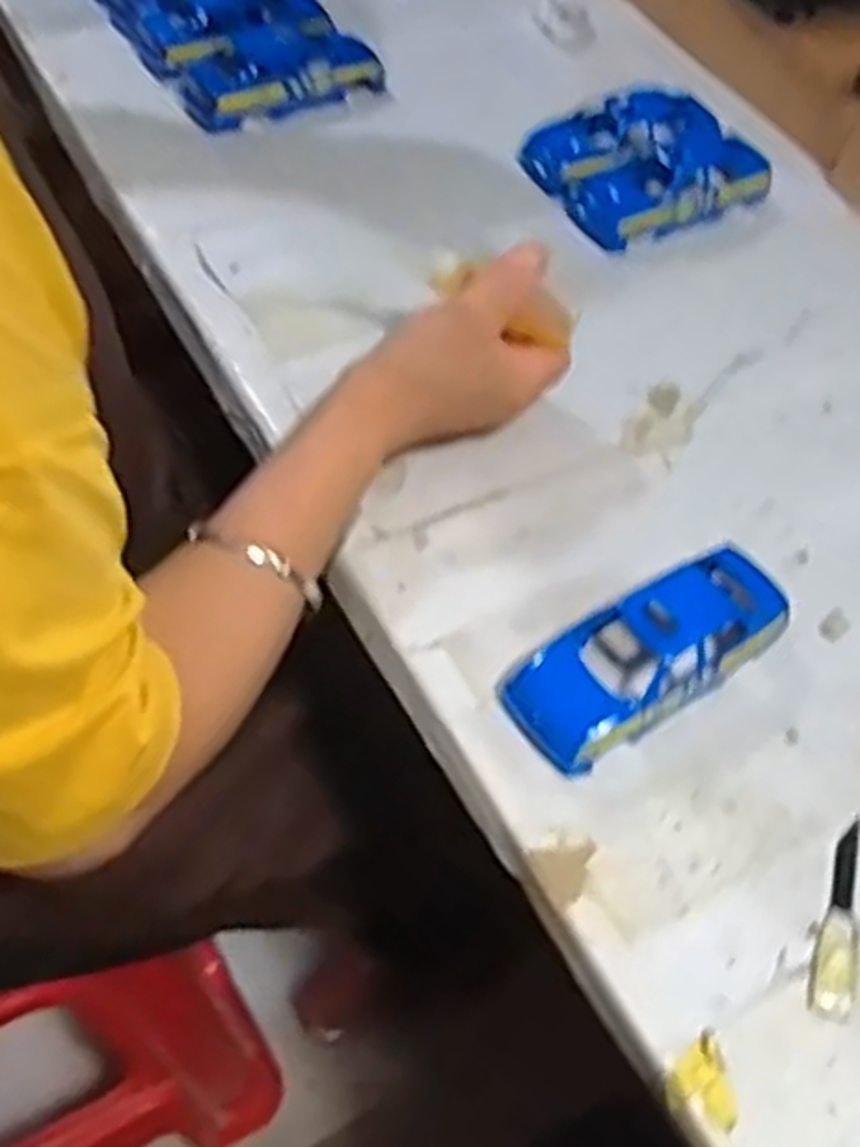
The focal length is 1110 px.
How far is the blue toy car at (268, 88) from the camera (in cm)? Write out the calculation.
Opposite edges: (181, 105), (374, 54)
True size ~ 12.7 cm
Apparent size = sqrt((374 - 181)**2 + (105 - 54)**2) = 200 px
Depth = focal length * true size / apparent size = 1110 * 12.7 / 200 = 70.5 cm
